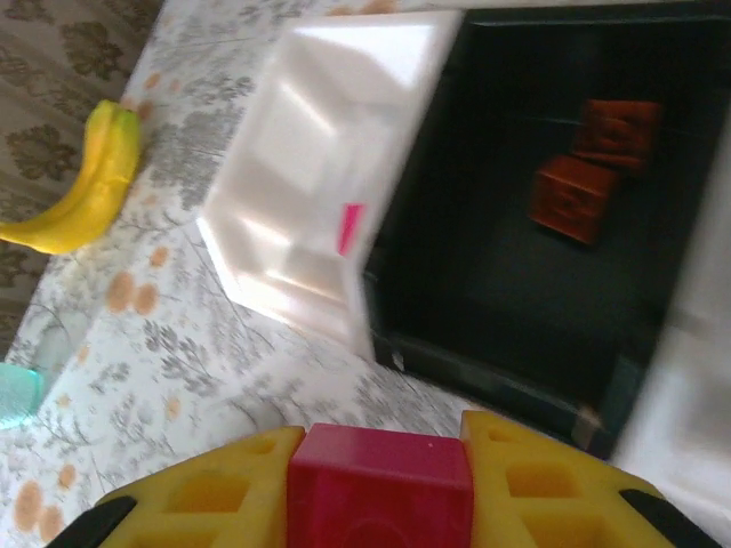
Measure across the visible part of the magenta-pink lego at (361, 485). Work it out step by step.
Actual size ≈ 2.8 cm
Endpoints: (288, 485), (473, 485)
Apparent size = 473 − 288 = 185 px
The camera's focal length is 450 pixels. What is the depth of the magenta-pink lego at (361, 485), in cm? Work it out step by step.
Depth = focal length × actual size / apparent size = 450 × 2.8 / 185 = 6.8 cm
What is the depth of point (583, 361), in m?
0.220
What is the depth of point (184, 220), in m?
0.397
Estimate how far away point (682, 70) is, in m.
0.188
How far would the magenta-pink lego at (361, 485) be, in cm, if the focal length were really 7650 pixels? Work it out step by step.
Depth = focal length × actual size / apparent size = 7650 × 2.8 / 185 = 115.8 cm
